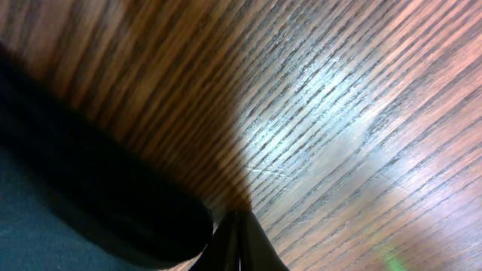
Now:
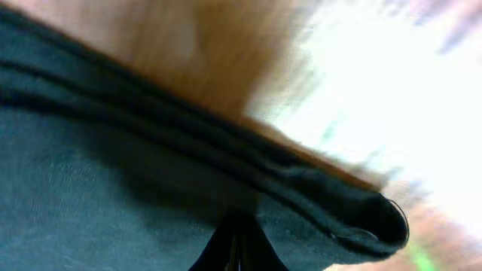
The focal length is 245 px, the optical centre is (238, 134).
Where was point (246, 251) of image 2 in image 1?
on the gripper
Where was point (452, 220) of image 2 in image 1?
[450, 213]
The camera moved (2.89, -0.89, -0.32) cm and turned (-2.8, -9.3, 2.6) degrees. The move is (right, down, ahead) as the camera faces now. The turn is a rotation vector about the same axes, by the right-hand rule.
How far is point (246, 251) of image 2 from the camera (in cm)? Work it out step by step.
Same point in image 1: it moves with the camera, so can't triangulate
Depth ≈ 6.3 cm
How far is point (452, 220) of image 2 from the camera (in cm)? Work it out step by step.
Same point in image 1: (450, 213)
Lens distortion: small
Corrected for the turn = (450, 213) rotated by (2.8, 9.3, -2.6) degrees = (531, 201)
Disparity in x = 531 - 452 = 79 px
Pixels from centre = 531 - 238 = 293 px
Depth = (focal length × move right - pixels from centre × move ahead) / disparity = (245 × 2.89 - 293 × (-0.32)) / 79 = (708.05 - (-93.76)) / 79 = 801.81 / 79 = 10.1 cm
